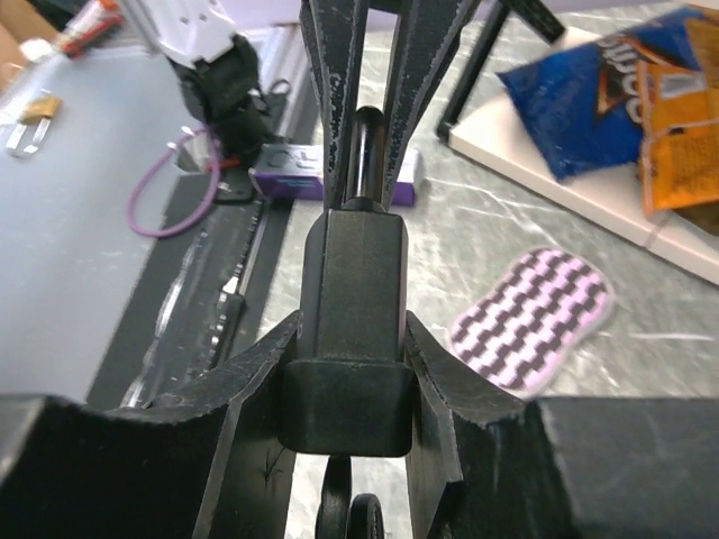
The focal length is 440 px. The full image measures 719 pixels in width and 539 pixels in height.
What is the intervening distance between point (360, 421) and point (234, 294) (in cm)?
40.5

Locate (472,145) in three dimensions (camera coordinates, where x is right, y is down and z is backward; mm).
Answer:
(115, -133, -484)

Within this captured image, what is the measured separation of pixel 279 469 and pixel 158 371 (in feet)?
1.208

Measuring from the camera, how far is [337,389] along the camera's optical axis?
0.080 meters

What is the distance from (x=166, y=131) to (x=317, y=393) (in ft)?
2.163

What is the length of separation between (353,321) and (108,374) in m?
0.431

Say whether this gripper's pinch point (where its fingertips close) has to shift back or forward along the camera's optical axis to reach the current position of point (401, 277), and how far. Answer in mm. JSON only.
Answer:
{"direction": "back", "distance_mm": 55}

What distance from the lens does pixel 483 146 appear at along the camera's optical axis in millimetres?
475

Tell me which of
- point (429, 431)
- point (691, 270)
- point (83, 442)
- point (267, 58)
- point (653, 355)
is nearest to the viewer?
point (83, 442)

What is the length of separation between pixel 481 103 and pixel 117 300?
1.589 ft

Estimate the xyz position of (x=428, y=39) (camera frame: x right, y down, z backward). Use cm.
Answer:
(1.6, -5.8, -11.3)

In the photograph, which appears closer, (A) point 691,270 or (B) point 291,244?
(A) point 691,270

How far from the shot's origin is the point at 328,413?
0.260 ft

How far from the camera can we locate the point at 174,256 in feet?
1.627

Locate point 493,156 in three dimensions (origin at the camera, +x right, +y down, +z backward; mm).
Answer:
(134, -118, -470)

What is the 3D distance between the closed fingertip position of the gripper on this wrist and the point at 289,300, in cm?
30.3

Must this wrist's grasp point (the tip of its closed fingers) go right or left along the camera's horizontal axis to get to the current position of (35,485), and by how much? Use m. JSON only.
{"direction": "left", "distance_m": 0.021}

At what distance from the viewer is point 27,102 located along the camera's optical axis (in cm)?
75.6

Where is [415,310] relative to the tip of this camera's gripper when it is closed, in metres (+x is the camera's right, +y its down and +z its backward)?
(0.049, 0.022, -0.264)

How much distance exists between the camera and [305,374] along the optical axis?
0.269 ft

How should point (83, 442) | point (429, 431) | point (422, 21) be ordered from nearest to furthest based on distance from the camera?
1. point (83, 442)
2. point (429, 431)
3. point (422, 21)

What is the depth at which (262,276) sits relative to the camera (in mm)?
469

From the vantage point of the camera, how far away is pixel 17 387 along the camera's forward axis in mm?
438

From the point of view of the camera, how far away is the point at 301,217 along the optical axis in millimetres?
503

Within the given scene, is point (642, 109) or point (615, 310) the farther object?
point (642, 109)

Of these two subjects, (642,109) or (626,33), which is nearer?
(642,109)

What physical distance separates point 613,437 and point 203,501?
0.056m
